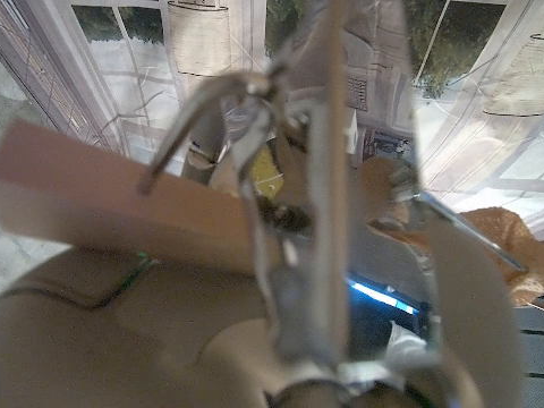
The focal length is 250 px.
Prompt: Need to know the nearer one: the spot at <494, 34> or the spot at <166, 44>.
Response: the spot at <494, 34>

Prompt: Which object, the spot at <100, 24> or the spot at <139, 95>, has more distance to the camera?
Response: the spot at <139, 95>

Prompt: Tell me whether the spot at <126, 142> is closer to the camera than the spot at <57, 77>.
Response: no

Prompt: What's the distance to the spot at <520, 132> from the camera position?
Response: roughly 515 mm

